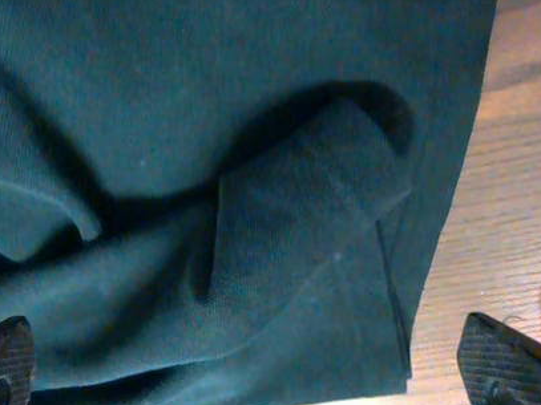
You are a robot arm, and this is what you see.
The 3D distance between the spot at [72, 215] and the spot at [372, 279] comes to 11.9 cm.
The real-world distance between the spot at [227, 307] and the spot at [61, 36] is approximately 8.9 cm.
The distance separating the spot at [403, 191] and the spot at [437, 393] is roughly 16.7 cm.
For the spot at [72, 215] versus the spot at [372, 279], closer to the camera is the spot at [72, 215].
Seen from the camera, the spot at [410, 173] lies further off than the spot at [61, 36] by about 4.1 cm.
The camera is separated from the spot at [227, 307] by 12.6 cm.
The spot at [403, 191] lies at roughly 12.9 cm from the camera.
